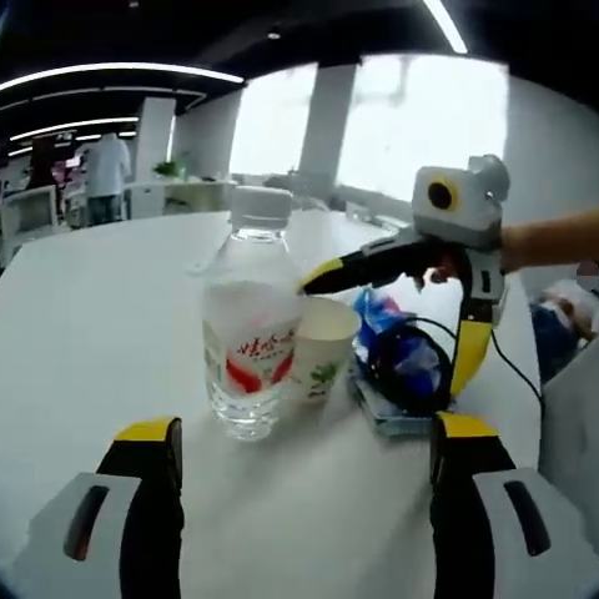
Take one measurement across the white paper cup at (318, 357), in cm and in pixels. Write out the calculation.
True span ≈ 9.3 cm
Edge pixels: (306, 401), (335, 300)
Span in the image = √((335 - 306)² + (401 - 300)²) = 105 px
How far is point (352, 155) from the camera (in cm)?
256.3
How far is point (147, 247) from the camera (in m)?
0.53
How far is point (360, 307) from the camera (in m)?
0.33
